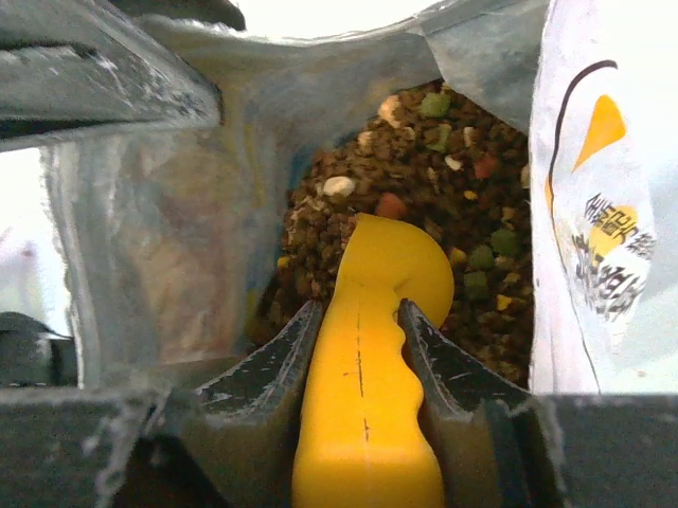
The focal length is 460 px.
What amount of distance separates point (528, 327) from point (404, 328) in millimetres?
142

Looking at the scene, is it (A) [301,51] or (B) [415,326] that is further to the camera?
(A) [301,51]

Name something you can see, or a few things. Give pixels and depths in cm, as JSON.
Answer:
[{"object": "pet food", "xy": [407, 191], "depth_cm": 25.6}, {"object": "yellow scoop", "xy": [376, 350], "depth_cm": 10.1}]

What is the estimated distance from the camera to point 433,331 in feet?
0.362

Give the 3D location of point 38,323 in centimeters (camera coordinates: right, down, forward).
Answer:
(-30.9, 7.2, 48.3)

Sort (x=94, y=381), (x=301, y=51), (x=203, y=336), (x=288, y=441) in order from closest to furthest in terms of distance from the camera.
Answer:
(x=288, y=441) → (x=94, y=381) → (x=301, y=51) → (x=203, y=336)

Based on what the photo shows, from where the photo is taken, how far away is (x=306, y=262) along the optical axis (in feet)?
0.868

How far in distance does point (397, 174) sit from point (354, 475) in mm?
209

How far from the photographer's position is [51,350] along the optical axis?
0.486m

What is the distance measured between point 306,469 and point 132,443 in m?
0.037

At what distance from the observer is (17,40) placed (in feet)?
0.375

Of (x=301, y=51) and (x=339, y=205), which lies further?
(x=339, y=205)

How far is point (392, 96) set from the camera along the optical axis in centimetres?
25.7

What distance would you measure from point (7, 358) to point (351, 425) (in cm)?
49.3

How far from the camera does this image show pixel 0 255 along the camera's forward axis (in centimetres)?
73.4

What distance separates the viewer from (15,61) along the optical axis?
117mm

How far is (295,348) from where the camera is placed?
10.2 centimetres

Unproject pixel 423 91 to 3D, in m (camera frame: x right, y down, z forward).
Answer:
(0.047, -0.090, 0.250)
